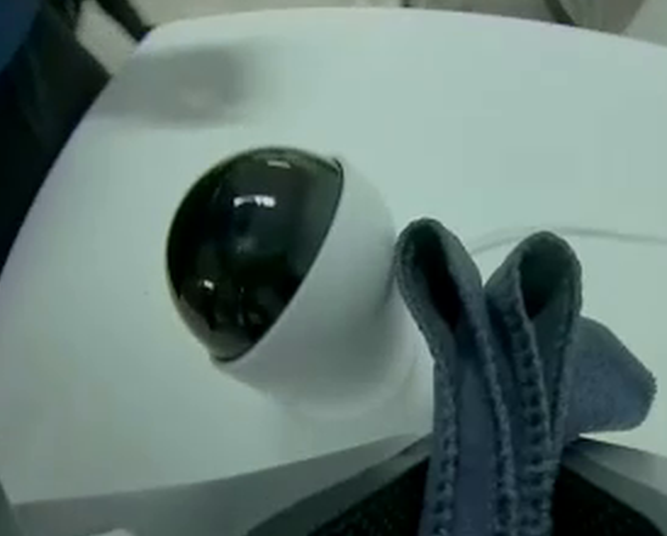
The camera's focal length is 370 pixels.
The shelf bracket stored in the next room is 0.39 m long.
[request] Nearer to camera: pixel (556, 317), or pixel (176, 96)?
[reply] pixel (556, 317)
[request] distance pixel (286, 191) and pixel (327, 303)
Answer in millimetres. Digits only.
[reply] 30
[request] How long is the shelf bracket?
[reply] The shelf bracket is 0.39 m long.
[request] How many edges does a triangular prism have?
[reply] A triangular prism has nine edges.
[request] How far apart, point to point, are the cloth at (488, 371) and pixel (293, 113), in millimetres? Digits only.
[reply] 257
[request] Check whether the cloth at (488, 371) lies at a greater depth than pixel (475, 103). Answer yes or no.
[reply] no
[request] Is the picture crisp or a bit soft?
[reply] A bit soft and blurry
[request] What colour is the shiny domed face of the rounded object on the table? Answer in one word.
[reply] Black
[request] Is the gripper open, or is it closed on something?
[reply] Closed on some cloth
